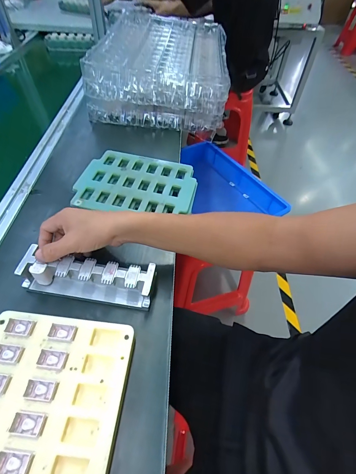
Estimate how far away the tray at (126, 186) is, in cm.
52.7
